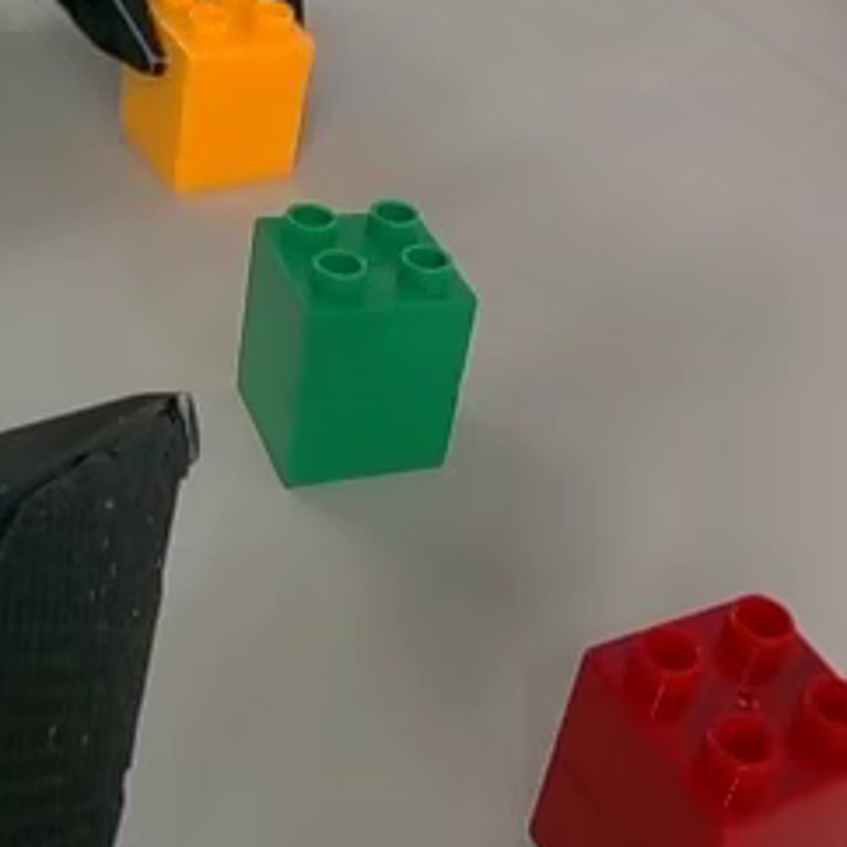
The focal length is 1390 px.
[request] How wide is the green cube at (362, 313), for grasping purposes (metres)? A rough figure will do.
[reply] 0.04 meters
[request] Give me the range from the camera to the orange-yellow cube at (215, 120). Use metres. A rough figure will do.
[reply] 0.32 meters
